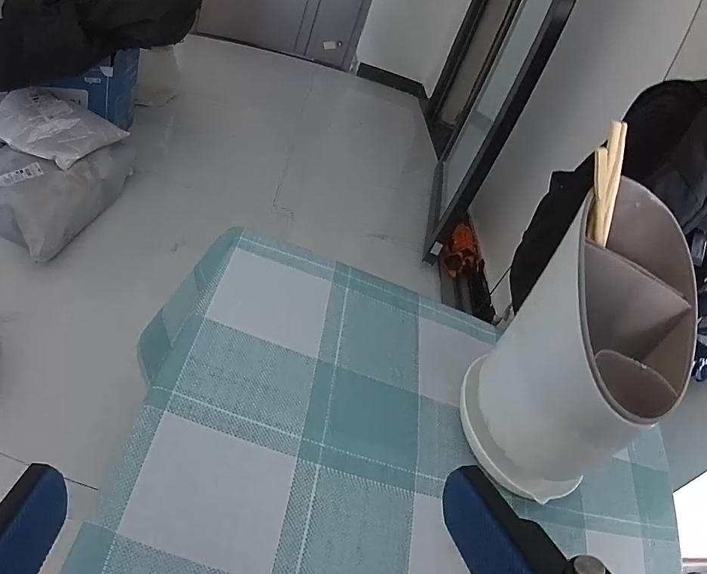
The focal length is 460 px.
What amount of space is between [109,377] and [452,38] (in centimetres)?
212.0

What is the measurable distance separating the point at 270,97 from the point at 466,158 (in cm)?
81.6

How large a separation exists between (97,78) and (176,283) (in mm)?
559

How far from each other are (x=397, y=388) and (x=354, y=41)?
2.289 m

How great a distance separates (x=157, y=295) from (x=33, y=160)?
0.415 metres

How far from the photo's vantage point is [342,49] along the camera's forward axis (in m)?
2.195

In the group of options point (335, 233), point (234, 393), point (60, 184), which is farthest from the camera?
point (335, 233)

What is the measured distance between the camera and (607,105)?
2.516 feet

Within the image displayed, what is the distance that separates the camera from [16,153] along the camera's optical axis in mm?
775

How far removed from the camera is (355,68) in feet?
7.384

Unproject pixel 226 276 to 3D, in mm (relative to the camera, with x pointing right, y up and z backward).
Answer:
(-85, 8, -306)

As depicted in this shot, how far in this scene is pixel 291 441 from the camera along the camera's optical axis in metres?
0.239

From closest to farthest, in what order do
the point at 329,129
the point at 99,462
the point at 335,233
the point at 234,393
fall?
the point at 234,393 < the point at 99,462 < the point at 335,233 < the point at 329,129

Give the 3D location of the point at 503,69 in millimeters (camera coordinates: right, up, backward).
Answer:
(457, 626, -1195)

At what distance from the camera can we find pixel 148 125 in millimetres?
1235

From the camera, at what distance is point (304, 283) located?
332mm

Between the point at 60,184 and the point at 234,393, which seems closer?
the point at 234,393

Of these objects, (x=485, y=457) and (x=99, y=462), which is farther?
(x=99, y=462)

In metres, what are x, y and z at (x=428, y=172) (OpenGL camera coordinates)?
(0.281, 0.415, -1.641)

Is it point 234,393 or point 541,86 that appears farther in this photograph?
point 541,86

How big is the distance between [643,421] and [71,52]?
3.294ft

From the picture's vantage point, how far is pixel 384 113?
195.2 centimetres

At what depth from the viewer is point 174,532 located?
7.00 inches
